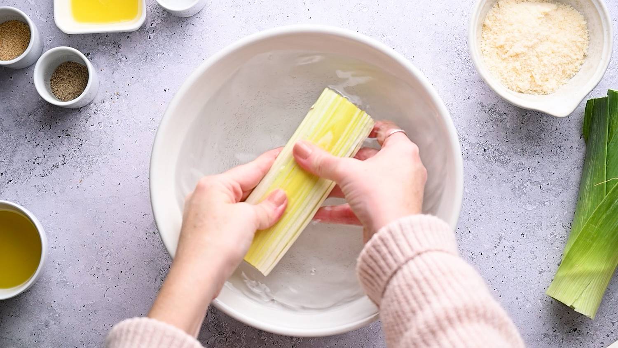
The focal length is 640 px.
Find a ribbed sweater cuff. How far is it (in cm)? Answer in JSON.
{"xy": [401, 250], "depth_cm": 52.8}
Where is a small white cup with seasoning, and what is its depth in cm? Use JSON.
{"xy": [65, 78], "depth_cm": 72.8}
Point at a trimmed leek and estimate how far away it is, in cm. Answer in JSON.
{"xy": [302, 184], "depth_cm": 64.5}
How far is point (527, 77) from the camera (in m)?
0.690
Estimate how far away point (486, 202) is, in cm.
71.5
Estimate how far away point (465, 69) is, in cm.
72.0
